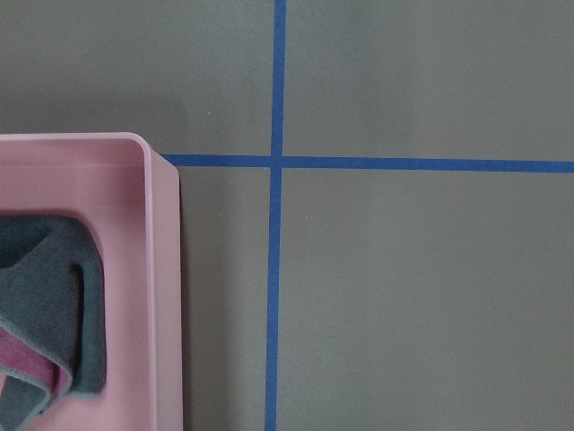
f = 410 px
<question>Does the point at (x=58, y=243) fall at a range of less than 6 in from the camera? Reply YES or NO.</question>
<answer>NO</answer>
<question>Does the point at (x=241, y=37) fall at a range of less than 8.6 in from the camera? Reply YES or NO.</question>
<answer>NO</answer>
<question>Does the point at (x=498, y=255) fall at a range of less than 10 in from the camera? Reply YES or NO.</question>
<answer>NO</answer>
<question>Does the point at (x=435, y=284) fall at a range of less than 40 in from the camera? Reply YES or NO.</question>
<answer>YES</answer>
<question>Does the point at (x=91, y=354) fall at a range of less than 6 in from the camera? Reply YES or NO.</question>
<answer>NO</answer>
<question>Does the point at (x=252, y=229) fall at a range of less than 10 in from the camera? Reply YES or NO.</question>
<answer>NO</answer>
